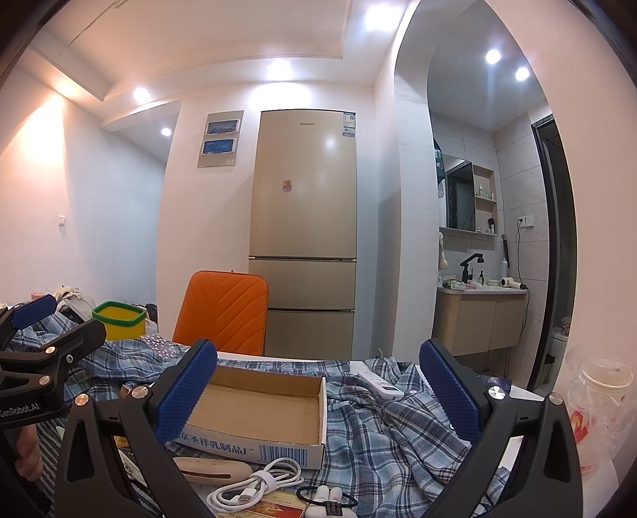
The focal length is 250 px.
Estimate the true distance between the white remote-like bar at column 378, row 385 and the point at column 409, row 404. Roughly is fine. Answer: Approximately 73 mm.
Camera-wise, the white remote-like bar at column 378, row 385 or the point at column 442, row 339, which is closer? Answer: The white remote-like bar at column 378, row 385.
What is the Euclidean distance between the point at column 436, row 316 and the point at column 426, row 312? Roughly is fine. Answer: Approximately 174 mm.
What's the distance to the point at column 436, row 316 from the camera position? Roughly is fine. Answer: Approximately 1368 mm.
